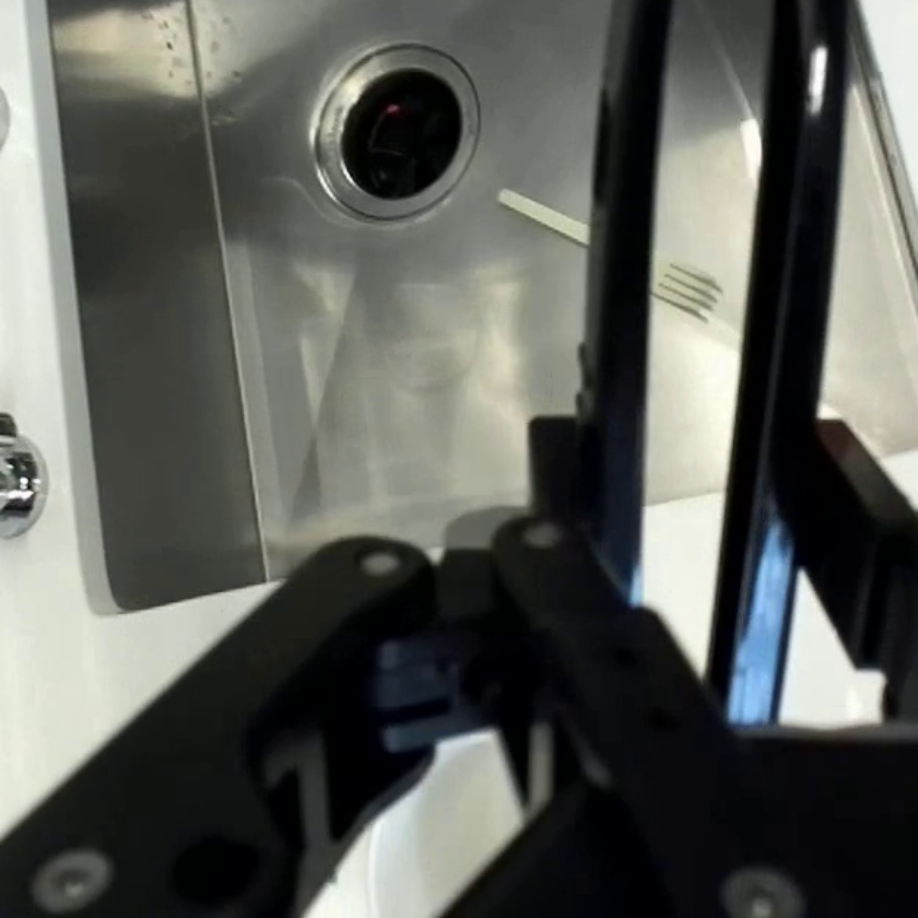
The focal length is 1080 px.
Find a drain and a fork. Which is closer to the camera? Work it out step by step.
Drain: pixel (394, 141), depth ≈ 71.3 cm
Fork: pixel (688, 288), depth ≈ 62.0 cm
Depths: 62.0 < 71.3
Answer: fork
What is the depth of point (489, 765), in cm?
44.7
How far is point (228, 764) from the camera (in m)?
0.089
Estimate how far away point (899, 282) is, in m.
0.578
